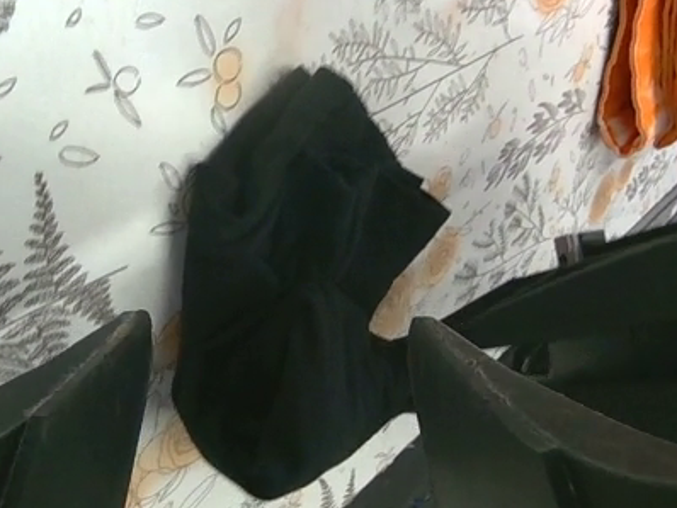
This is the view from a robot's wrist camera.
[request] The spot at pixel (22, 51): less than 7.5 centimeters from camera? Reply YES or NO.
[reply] NO.
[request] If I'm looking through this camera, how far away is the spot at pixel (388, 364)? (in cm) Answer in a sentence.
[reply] The estimated depth of the spot at pixel (388, 364) from the camera is 21.5 centimeters.
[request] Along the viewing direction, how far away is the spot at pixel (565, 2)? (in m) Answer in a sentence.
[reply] The z-distance from the camera to the spot at pixel (565, 2) is 0.322 meters.
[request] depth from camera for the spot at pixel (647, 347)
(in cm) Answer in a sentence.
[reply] From where the picture was taken, the spot at pixel (647, 347) is about 19.5 centimeters away.
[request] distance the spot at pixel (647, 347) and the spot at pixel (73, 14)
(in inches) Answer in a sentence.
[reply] The spot at pixel (647, 347) and the spot at pixel (73, 14) sit about 6.8 inches from each other.
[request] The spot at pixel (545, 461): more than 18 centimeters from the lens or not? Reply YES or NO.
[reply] NO.
